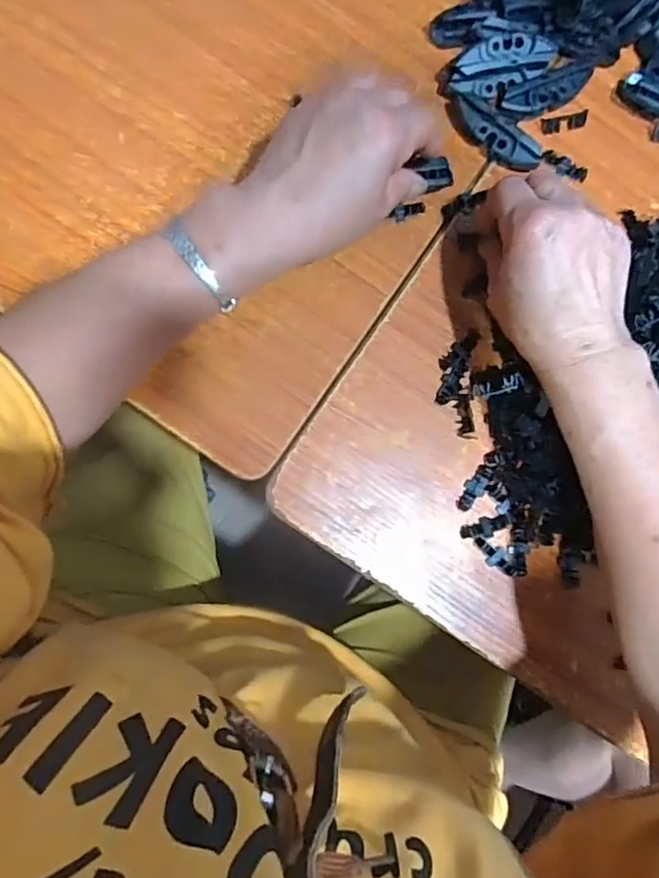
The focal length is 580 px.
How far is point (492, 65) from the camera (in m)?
0.39
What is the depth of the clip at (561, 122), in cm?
42.2
